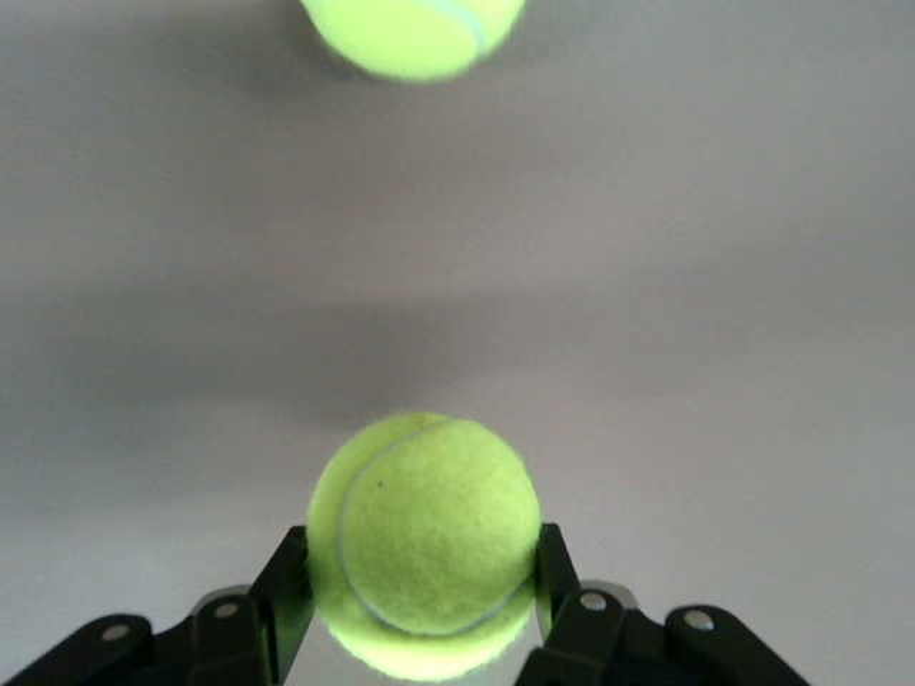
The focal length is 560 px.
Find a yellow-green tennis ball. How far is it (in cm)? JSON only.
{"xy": [423, 529], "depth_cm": 12.3}
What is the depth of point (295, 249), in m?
0.230
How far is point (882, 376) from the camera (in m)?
0.280
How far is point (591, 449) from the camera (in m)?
0.295
